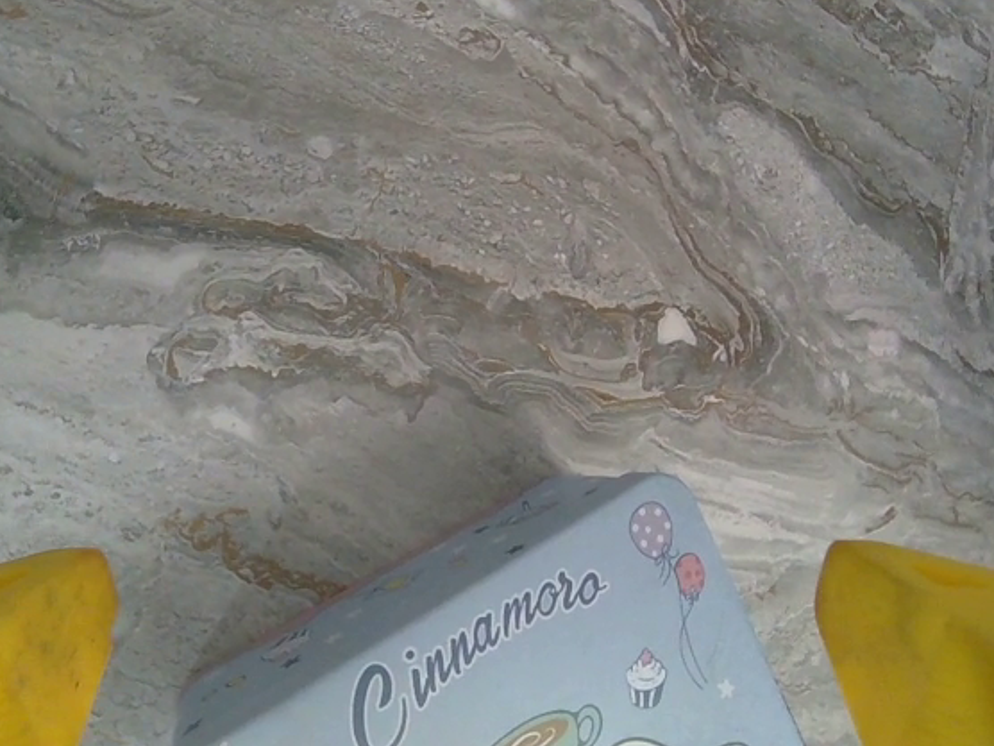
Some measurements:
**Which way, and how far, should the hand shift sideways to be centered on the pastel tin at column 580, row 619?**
3.5 centimeters right

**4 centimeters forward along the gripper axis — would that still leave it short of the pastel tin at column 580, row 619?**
Yes

